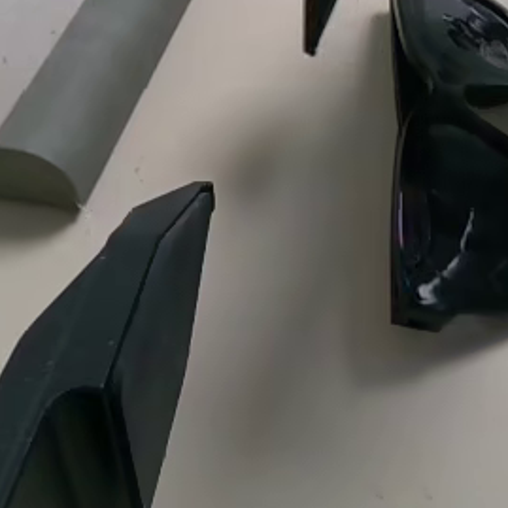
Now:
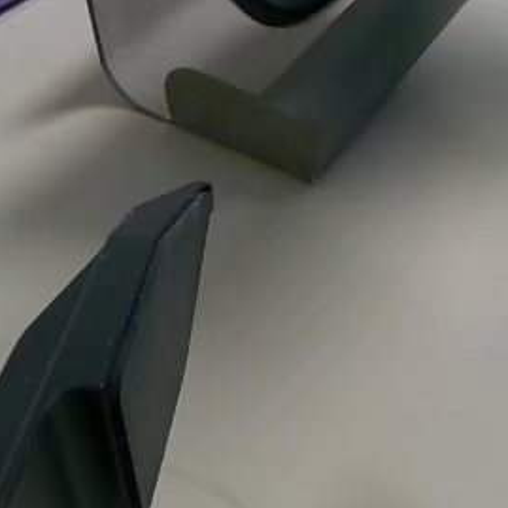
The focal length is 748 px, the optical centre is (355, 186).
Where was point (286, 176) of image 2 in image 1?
[50, 210]
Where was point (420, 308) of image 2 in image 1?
[213, 306]
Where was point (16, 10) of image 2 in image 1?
out of view
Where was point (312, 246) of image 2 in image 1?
hidden
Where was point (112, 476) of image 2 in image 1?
on the gripper
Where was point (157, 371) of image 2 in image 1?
on the gripper
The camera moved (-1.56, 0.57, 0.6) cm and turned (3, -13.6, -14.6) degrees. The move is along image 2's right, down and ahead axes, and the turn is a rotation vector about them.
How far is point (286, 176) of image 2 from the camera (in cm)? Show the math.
In image 1: (50, 210)
Lens distortion: small
Corrected for the turn = (50, 210) rotated by (-3, 13.6, 14.6) degrees = (239, 195)
Parallax in x = 239 - 286 = -47 px
Pixels from centre = 239 - 355 = -116 px
Depth = (focal length * move right - pixels from centre * move ahead) / parallax = (748 * (-1.56) - (-116) * 0.6) / (-47) = (-1166.88 - (-69.6)) / (-47) = -1097.28 / (-47) = 23.3 cm
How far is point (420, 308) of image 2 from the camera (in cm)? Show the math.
In image 1: (213, 306)
Lens distortion: small
Corrected for the turn = (213, 306) rotated by (-3, 13.6, 14.6) degrees = (360, 326)
Parallax in x = 360 - 420 = -60 px
Pixels from centre = 360 - 355 = 5 px
Depth = (focal length * move right - pixels from centre * move ahead) / parallax = (748 * (-1.56) - 5 * 0.6) / (-60) = (-1166.88 - 3) / (-60) = -1169.88 / (-60) = 19.5 cm
